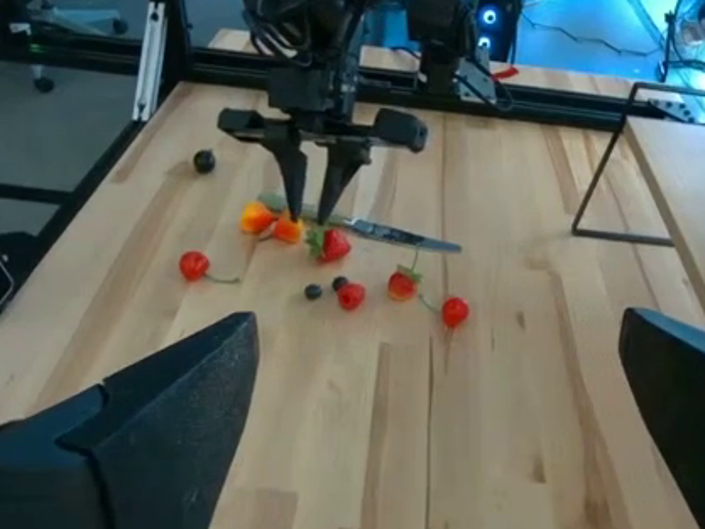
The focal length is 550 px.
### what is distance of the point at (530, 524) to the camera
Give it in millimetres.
370

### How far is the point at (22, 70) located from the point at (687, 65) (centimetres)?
324.4

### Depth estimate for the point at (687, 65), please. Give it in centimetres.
276.8

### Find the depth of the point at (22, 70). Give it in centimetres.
247.7

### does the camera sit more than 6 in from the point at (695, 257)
Yep

